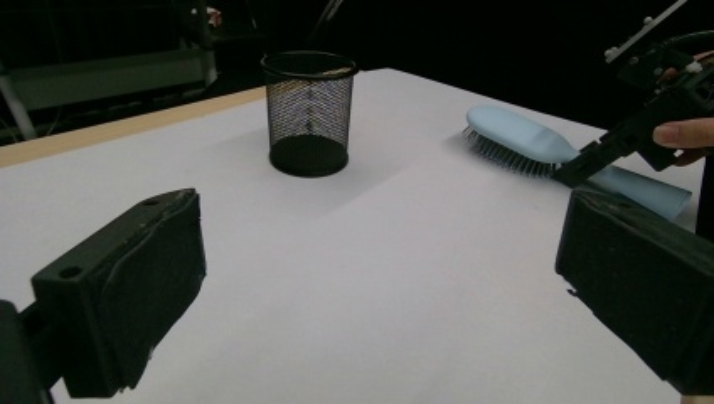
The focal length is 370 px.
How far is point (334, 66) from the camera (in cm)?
36.4
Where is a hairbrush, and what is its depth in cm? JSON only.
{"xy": [509, 138], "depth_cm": 39.2}
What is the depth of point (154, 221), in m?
0.077
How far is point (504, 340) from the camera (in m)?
0.222
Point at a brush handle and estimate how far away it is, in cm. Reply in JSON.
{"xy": [657, 196], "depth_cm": 35.1}
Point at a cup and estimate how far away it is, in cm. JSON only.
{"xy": [320, 130], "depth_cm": 33.4}
